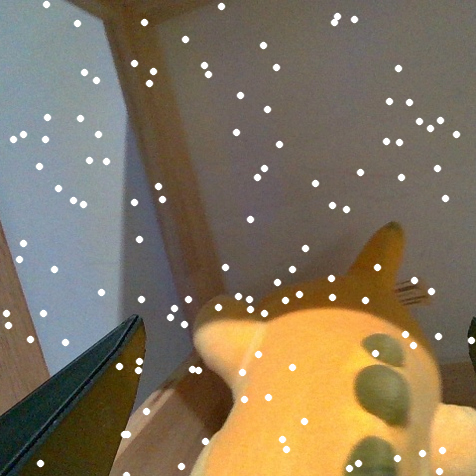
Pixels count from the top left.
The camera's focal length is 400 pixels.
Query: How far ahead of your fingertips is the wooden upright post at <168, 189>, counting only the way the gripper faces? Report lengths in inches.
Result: 9.7
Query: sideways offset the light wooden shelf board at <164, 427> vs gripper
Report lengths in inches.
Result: left: 3.1
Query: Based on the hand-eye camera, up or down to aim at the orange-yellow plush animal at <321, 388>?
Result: down
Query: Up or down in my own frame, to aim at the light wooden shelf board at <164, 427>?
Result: down
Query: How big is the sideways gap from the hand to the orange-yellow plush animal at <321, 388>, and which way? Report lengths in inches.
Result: right: 0.4
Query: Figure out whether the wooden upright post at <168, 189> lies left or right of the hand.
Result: left
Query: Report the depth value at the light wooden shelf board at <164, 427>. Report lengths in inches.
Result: 10.0
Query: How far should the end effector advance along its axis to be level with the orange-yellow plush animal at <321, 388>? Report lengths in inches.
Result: 1.0
